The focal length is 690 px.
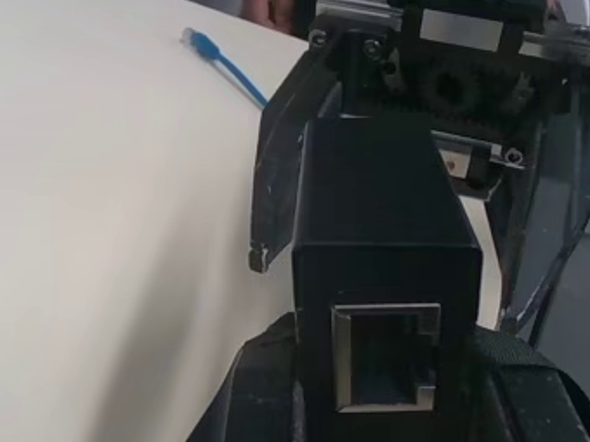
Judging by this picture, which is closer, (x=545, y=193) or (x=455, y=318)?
(x=455, y=318)

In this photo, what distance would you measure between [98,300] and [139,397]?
1.89 inches

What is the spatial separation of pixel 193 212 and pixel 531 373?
0.26 m

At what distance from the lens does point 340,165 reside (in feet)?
0.33

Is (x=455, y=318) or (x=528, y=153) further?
(x=528, y=153)

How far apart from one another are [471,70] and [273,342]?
4.05 inches

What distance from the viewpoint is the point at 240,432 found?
69 millimetres

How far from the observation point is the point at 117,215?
0.30m

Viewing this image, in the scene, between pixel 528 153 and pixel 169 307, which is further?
pixel 169 307

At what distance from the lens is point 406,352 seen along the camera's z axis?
0.08 meters

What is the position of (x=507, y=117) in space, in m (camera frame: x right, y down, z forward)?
(0.053, -0.026, 0.171)

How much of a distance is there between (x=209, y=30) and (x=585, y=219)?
43.2 centimetres

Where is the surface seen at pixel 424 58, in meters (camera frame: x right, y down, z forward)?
(0.031, -0.039, 0.168)

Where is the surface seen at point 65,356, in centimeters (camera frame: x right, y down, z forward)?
(-7.7, 4.6, 22.8)

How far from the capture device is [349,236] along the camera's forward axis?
7.8 cm

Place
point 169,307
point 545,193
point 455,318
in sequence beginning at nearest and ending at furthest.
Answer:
point 455,318
point 545,193
point 169,307

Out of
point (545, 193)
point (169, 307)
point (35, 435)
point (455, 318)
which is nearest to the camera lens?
point (455, 318)

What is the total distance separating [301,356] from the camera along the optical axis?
79mm

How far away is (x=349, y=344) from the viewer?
7.9 centimetres

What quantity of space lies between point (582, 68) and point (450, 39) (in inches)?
1.23

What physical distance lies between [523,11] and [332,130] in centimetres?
6.8

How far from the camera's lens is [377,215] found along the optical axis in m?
0.08

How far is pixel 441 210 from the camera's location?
0.08 metres
